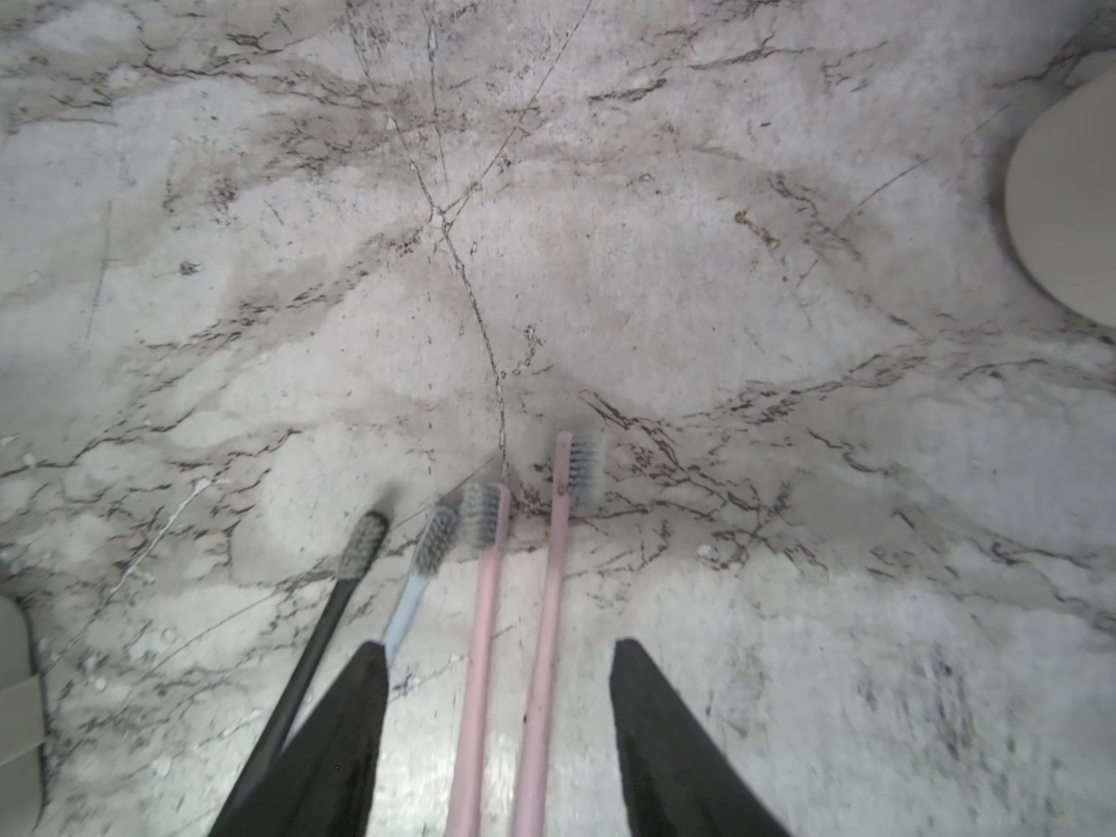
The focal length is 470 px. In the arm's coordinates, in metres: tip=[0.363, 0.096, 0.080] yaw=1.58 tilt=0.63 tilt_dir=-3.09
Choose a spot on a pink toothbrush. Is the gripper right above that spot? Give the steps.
Pink toothbrush: at (483, 501)
Going straight down, the gripper lands at: (510, 595)
Gap right in the image ≈ -0.010 m
Gap up in the image ≈ 0.031 m
Image right, in the arm's axes = (cos(yaw), sin(yaw)) = (cos(1.58), sin(1.58)) = (-0.009, 1.000)
Image up, in the arm's axes = (-sin(yaw), cos(yaw)) = (-1.000, -0.009)
Move = gap right × image right + gap up × image up = -0.010 × (-0.009, 1.000) + 0.031 × (-1.000, -0.009) = (-0.031, -0.010) m
New position = tip + move = (0.363, 0.096) + (-0.031, -0.010) = (0.332, 0.086) m
Distance to move = √((-0.031)² + (-0.010)²) = 0.033 m
Lined up (within 0.02 m)? 0.033 ≥ 0.02, so no
